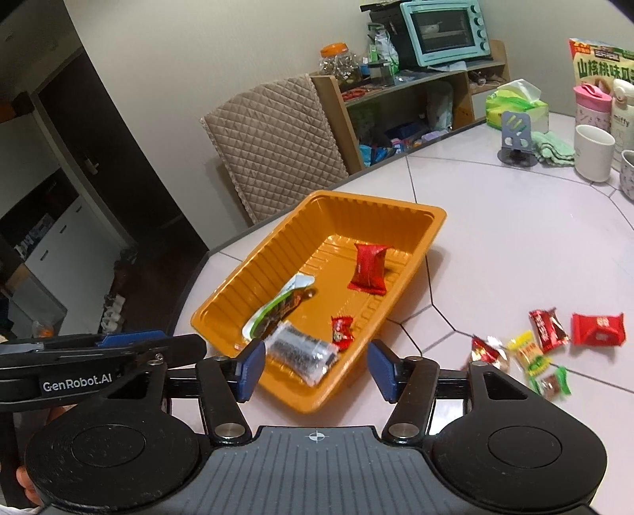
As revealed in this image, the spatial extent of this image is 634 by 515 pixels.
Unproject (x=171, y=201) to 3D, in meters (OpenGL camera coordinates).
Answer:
(-1.420, 0.710, -2.609)

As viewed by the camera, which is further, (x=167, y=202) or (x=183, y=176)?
(x=167, y=202)

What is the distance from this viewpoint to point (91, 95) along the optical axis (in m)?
1.705

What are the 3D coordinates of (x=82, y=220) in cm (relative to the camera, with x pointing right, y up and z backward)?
(-215.0, 49.7, -206.9)

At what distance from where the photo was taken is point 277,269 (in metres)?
0.415

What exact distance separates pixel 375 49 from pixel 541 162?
997 millimetres

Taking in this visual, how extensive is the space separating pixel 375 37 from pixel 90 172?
9.023ft

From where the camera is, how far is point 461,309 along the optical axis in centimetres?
30.6

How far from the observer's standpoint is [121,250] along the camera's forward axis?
8.441 feet

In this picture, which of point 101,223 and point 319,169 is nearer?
point 319,169

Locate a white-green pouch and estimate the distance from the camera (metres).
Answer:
(279,307), 0.371 metres

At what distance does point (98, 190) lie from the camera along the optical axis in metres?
2.298

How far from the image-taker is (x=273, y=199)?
114.5cm

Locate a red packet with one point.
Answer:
(371, 267)

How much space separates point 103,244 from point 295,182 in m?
2.285

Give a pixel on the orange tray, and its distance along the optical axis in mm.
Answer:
[432, 222], 319 mm

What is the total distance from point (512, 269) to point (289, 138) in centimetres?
95.0

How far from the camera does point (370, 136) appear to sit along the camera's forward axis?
4.215 feet

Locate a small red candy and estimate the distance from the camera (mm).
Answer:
(343, 327), 322 mm

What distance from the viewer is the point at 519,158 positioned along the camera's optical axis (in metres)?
0.448

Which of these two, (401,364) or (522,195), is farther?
(522,195)

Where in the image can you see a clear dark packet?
[303, 353]
